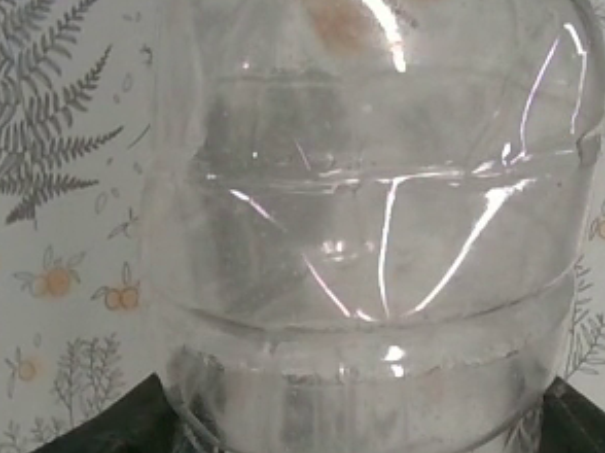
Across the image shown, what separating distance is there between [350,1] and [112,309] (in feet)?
1.005

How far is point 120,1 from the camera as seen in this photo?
1.340ft

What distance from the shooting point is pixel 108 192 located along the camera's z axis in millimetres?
385

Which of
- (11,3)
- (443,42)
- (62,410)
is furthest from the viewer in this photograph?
(11,3)

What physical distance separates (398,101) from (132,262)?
30.3cm

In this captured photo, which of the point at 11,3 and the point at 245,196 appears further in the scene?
the point at 11,3

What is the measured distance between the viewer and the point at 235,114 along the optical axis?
0.290 feet

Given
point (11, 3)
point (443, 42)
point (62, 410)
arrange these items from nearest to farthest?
point (443, 42) < point (62, 410) < point (11, 3)

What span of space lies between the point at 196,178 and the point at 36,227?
1.050 ft

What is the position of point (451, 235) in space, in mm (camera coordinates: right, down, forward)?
(16, 1, 87)

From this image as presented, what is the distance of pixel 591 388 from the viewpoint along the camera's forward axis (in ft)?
1.029

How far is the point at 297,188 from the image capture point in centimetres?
8.6

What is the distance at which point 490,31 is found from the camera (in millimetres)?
87

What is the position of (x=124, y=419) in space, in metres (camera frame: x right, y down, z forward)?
(-0.024, 0.026, 0.111)

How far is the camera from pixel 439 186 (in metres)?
0.086

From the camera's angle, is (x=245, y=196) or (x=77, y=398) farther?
(x=77, y=398)

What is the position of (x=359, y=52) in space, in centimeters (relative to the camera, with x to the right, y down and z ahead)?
(0.6, -1.8, 8.4)

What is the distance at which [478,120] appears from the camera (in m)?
0.086

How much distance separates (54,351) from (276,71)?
314 mm

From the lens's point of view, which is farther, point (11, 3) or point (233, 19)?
point (11, 3)

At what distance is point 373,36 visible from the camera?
84 mm

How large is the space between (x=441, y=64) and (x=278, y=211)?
0.075 feet

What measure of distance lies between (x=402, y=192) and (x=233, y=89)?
2.1cm
